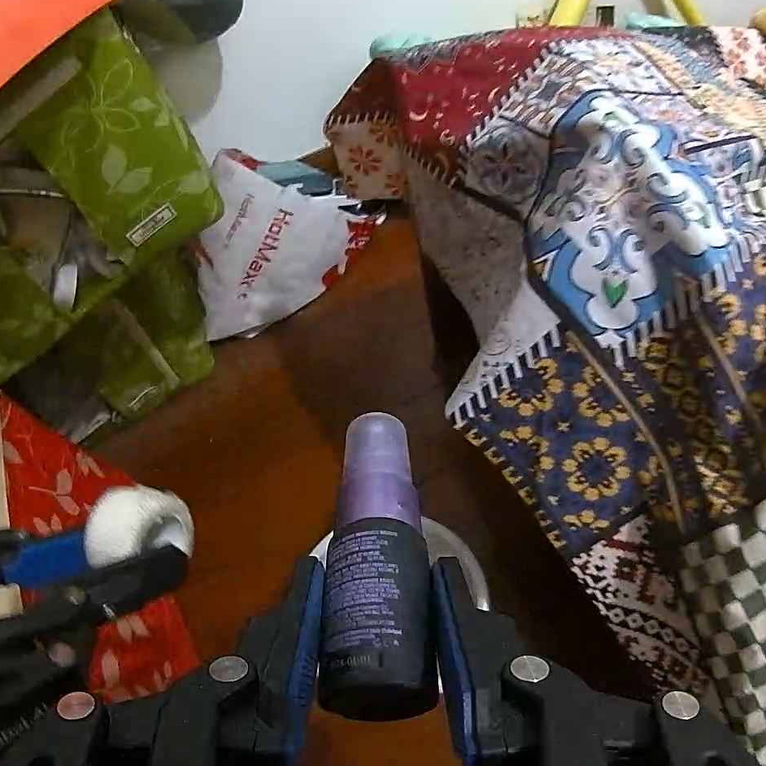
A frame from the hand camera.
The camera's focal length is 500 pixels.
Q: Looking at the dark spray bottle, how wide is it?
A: ~0.024 meters
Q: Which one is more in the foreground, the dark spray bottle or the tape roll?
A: the dark spray bottle
